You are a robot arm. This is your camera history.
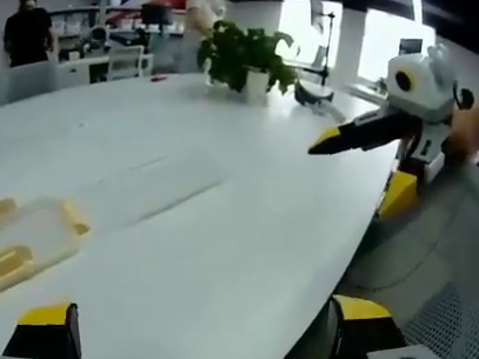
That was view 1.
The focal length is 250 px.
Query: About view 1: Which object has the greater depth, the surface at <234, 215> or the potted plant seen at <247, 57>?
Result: the potted plant seen at <247, 57>
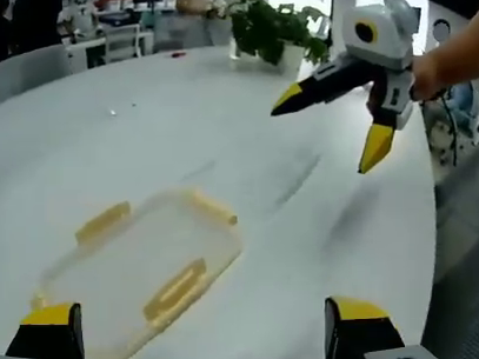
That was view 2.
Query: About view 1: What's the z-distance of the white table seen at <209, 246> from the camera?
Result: approximately 10.0 inches
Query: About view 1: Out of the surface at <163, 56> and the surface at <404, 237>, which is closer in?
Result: the surface at <404, 237>
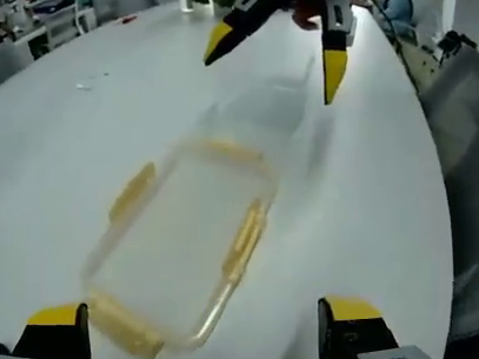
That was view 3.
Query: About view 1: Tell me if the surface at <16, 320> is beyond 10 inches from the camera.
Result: no
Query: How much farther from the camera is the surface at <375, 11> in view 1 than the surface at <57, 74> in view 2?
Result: 120.7 inches
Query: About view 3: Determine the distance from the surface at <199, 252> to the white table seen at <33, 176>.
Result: approximately 9.6 inches
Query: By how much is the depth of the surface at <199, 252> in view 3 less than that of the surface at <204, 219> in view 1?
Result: 4.2 inches
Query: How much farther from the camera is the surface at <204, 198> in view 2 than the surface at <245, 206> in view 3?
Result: 1.9 inches
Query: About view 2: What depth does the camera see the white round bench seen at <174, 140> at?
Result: approximately 14.9 inches
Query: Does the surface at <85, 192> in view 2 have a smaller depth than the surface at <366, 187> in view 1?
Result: yes
